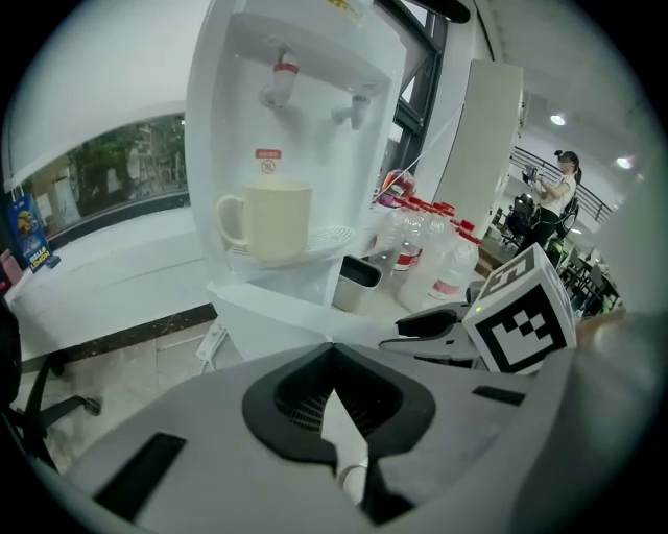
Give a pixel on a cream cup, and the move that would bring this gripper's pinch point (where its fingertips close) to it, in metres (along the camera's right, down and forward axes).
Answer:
(273, 219), offset (-0.071, -0.103, 0.047)

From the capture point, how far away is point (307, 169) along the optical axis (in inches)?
8.66

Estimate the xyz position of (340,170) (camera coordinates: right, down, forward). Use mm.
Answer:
(13, -169, 253)

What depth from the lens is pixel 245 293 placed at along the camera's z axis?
22.0cm

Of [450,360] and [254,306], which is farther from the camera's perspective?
[254,306]

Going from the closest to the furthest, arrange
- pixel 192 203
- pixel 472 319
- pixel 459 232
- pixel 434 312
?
1. pixel 472 319
2. pixel 192 203
3. pixel 434 312
4. pixel 459 232

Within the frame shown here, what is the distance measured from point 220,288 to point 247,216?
0.133 meters

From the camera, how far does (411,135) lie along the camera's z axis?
103.0 centimetres

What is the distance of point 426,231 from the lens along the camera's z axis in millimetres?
773

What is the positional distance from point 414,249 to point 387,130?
2.258 feet

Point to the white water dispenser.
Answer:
[293,104]

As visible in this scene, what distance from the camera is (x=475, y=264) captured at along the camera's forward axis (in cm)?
55.6

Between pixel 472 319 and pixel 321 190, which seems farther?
pixel 321 190

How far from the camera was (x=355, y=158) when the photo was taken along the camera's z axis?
0.250 metres

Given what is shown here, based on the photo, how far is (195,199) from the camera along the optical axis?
132mm

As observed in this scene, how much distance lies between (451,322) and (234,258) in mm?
291

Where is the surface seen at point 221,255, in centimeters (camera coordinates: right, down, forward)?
(-15.1, -1.5, 18.8)

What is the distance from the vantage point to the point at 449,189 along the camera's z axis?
1.038 m

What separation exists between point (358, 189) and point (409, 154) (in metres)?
1.324

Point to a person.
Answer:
(553, 198)
